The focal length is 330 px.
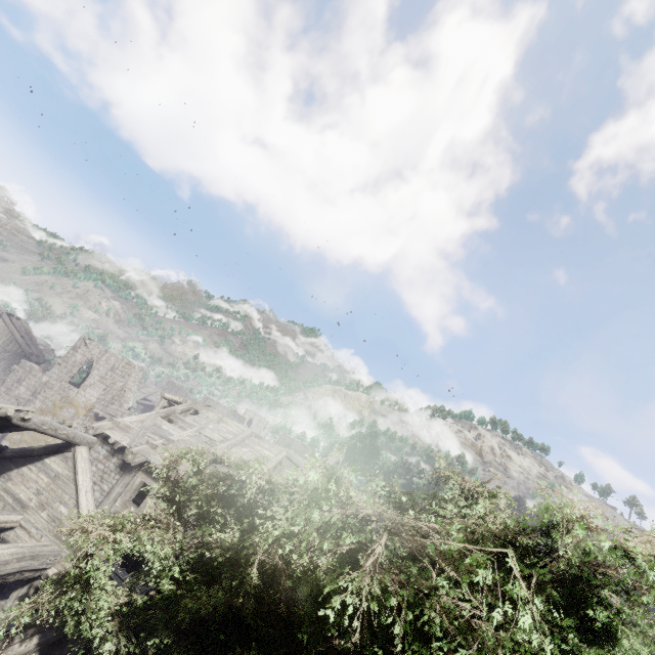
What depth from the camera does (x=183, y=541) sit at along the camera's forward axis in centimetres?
808

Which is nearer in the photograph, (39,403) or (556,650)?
(556,650)

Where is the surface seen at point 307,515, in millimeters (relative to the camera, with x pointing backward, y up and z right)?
(-3150, -1807, -192)

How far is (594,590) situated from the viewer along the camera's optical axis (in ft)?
12.2

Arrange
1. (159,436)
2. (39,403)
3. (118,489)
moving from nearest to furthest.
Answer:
(118,489)
(159,436)
(39,403)

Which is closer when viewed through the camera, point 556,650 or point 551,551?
point 556,650

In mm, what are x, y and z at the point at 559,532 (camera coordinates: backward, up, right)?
(-3430, -2149, 2428)

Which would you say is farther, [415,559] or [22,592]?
[22,592]

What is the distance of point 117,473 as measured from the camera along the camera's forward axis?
14734 millimetres

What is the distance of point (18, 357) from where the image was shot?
3688 cm

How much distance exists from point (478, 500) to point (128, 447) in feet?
47.7

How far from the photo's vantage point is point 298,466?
18.5m

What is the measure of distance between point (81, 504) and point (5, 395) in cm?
3052

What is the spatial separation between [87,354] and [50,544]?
25821 mm

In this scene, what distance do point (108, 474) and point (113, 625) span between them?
1027cm

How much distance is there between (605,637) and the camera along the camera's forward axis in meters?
3.62

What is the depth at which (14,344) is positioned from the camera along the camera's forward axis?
36.9 m

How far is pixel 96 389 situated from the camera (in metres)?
29.7

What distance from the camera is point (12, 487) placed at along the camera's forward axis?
1156cm

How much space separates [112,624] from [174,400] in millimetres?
16429

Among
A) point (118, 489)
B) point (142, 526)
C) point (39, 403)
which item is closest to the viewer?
point (142, 526)

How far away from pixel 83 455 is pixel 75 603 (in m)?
7.57

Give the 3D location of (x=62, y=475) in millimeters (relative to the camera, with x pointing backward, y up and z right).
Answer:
(-11570, -5225, -9347)
